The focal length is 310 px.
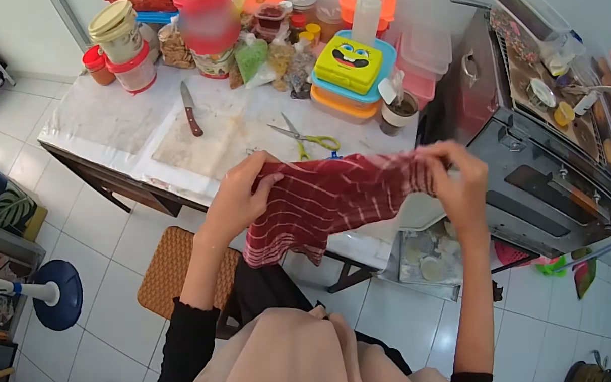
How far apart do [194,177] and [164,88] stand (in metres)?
0.32

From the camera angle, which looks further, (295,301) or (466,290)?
(295,301)

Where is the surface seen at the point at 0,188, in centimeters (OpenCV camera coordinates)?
(-140.4, -3.6, 91.4)

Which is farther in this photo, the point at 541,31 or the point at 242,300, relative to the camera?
the point at 242,300

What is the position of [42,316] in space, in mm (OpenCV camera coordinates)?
(-1366, 657, 1090)

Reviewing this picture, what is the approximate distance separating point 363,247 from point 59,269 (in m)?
1.56

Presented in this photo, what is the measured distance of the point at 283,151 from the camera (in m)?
0.72

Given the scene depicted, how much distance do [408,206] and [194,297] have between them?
47.8 cm

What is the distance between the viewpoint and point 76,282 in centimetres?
118.2

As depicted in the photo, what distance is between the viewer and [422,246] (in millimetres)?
1216

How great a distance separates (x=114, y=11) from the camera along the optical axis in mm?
552

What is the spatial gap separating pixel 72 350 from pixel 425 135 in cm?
182.9

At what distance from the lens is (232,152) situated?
28.09 inches

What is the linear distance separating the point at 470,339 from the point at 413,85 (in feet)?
2.19

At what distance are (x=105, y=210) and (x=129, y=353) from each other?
2.438 ft

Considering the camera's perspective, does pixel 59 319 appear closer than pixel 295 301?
No

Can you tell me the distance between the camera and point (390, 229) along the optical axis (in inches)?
25.74

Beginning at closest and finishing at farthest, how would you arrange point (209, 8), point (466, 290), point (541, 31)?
1. point (466, 290)
2. point (541, 31)
3. point (209, 8)

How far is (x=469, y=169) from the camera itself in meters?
0.31

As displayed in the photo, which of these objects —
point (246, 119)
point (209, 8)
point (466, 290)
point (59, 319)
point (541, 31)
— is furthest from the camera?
point (59, 319)

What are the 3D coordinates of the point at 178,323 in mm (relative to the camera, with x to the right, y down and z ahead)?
(-160, 171, 347)

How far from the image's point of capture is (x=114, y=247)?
1.29 m

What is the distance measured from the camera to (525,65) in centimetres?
48.1
